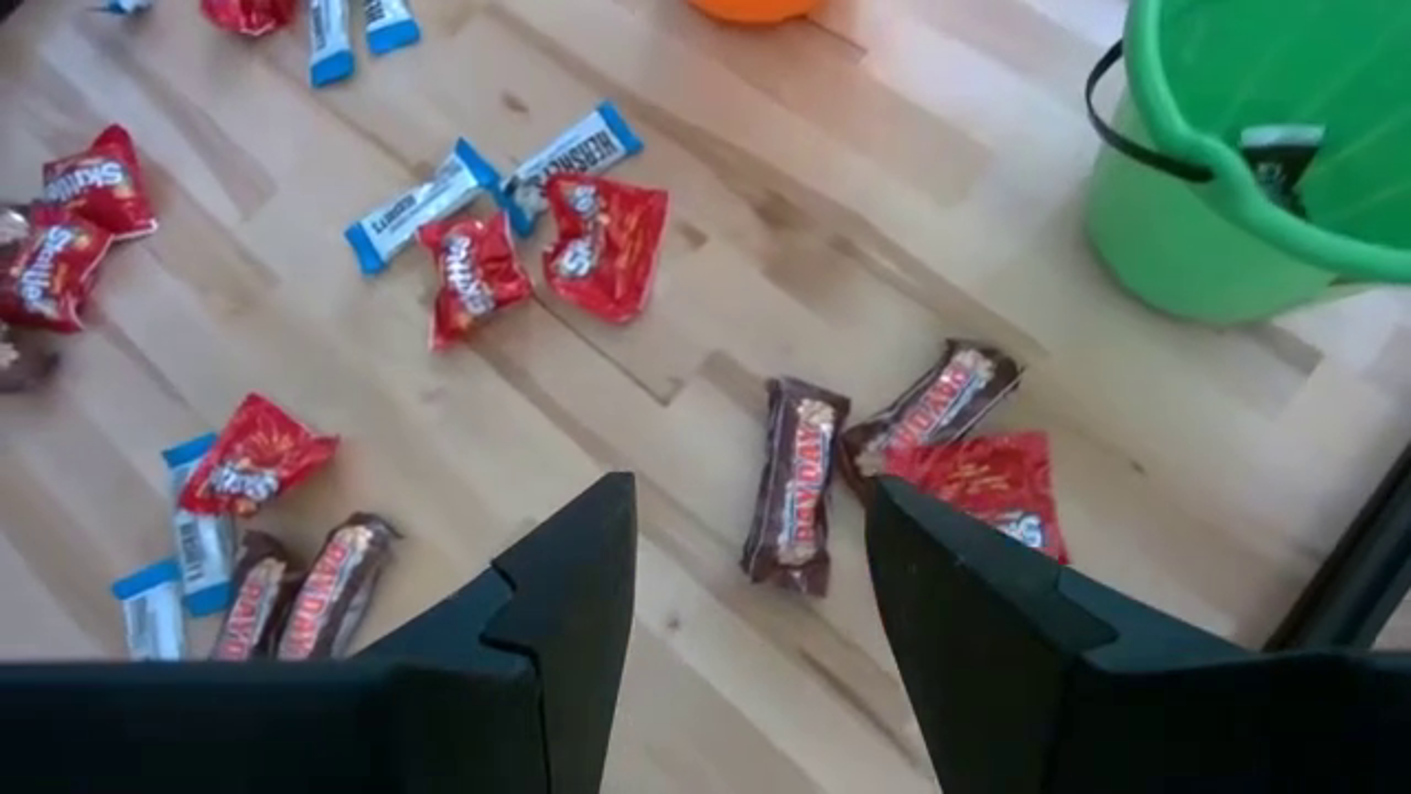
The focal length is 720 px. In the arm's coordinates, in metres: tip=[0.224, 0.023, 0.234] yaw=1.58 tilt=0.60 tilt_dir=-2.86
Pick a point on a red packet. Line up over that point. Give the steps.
Red packet: at (984, 477)
Where the gripper would land: (817, 538)
Offset right in the picture ≈ 0.079 m
Offset up in the picture ≈ 0.028 m
Picture right, in the arm's axes = (cos(yaw), sin(yaw)) = (cos(1.58), sin(1.58)) = (-0.009, 1.000)
Picture up, in the arm's axes = (-sin(yaw), cos(yaw)) = (-1.000, -0.009)
Move = offset right × picture right + offset up × picture up = 0.079 × (-0.009, 1.000) + 0.028 × (-1.000, -0.009) = (-0.029, 0.079) m
New position = tip + move = (0.224, 0.023) + (-0.029, 0.079) = (0.195, 0.102) m
Length of the move = √((-0.029)² + 0.079²) = 0.084 m
Lined up to begin with (within 0.02 m)? 0.084 ≥ 0.02, so no
